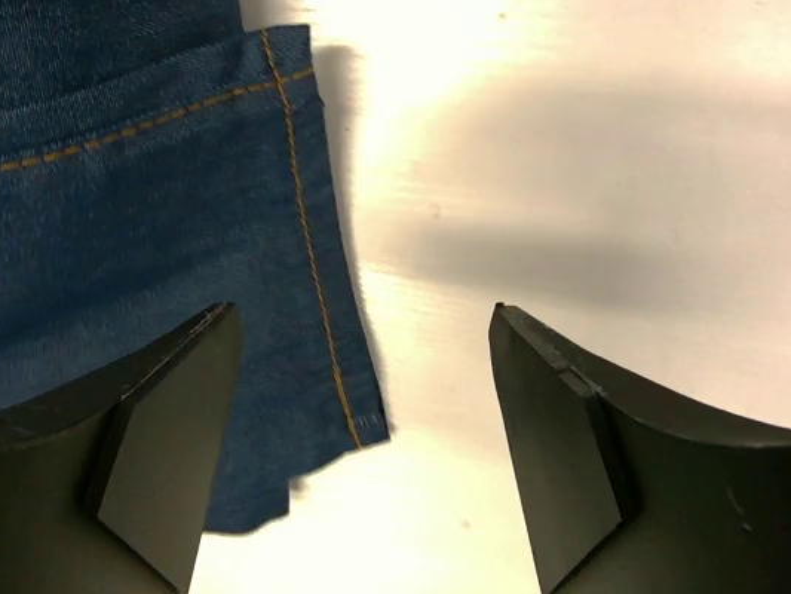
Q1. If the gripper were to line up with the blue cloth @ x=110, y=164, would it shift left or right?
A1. left

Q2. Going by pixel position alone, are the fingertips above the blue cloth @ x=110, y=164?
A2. no

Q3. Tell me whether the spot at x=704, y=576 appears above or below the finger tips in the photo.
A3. below

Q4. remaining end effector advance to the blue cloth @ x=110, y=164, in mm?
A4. about 56 mm

